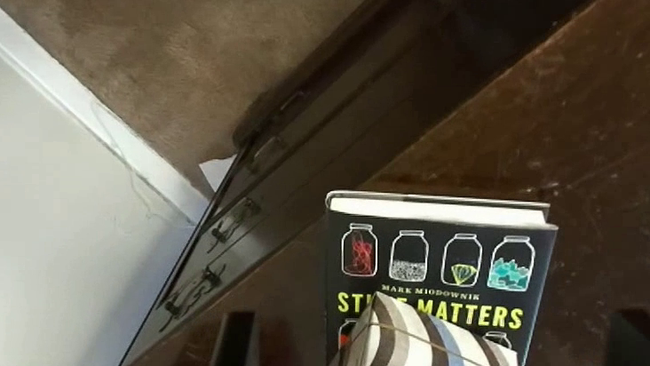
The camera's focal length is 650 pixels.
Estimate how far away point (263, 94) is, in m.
1.289
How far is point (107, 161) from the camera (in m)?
1.270
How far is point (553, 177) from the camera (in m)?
0.421
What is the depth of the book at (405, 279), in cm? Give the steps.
Real size: about 14.5 cm
Opposite edges: (326, 274), (542, 289)
Apparent size = sqrt((542 - 326)^2 + (289 - 274)^2) = 217 px
Distance = focal length * real size / apparent size = 650 * 14.5 / 217 = 43.4 cm
